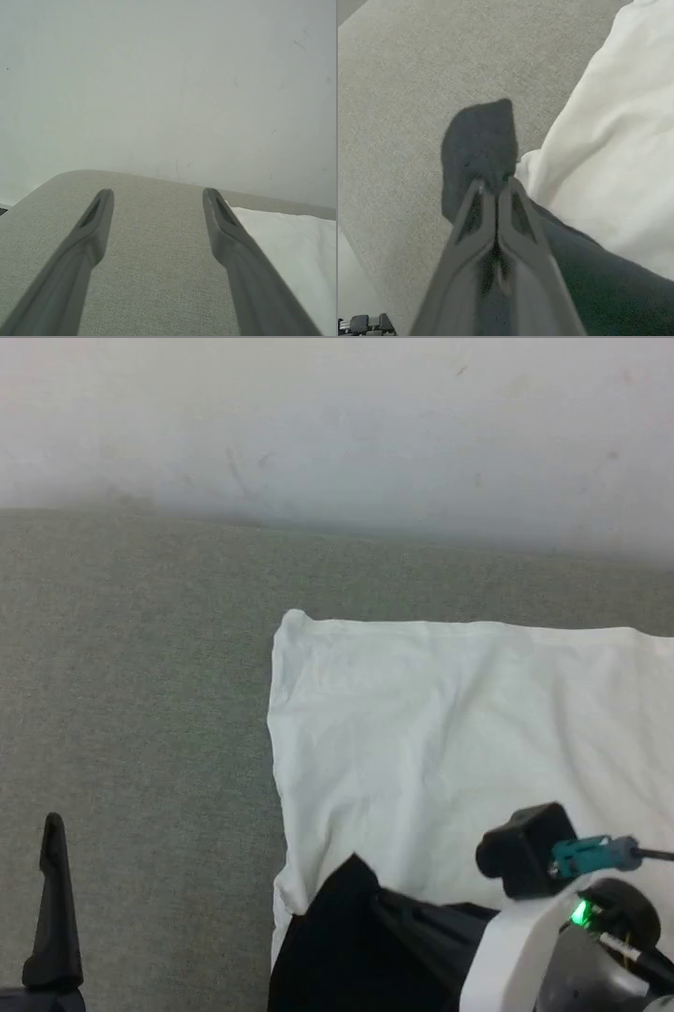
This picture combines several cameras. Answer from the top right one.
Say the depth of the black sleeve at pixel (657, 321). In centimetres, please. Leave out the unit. 16.6
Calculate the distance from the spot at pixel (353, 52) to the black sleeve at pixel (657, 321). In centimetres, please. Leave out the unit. 39.2
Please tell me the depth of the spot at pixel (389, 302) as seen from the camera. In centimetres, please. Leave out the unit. 26.2
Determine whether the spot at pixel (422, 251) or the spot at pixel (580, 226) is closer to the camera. spot at pixel (580, 226)
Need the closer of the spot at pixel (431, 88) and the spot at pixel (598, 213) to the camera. spot at pixel (598, 213)
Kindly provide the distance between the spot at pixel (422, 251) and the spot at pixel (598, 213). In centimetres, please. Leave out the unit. 12.5
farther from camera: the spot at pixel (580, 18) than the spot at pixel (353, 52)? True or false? False.
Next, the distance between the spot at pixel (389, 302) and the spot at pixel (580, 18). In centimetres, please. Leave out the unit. 26.1
